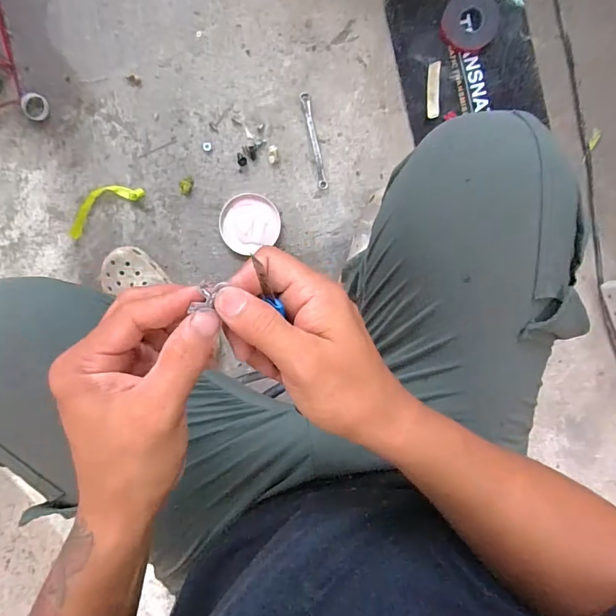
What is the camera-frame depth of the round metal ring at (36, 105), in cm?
70.3
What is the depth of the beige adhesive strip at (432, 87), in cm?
67.9
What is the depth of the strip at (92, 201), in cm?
71.7
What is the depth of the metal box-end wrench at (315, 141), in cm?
70.2
